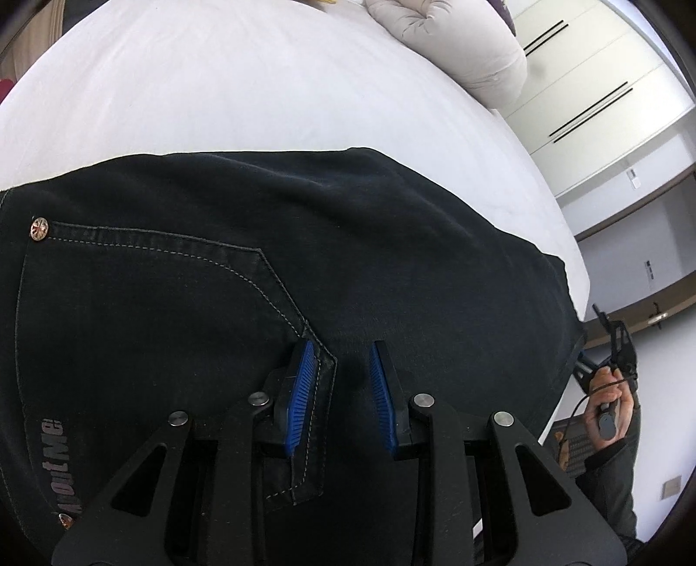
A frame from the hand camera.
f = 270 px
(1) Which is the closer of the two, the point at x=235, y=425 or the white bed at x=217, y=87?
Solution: The point at x=235, y=425
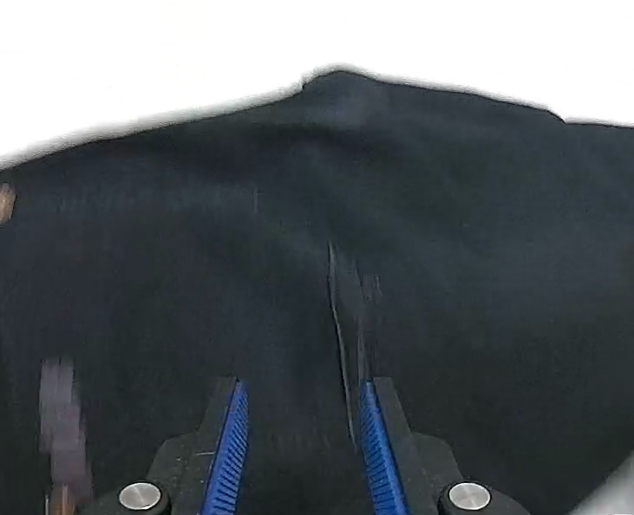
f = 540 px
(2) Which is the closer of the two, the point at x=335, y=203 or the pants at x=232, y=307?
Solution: The pants at x=232, y=307
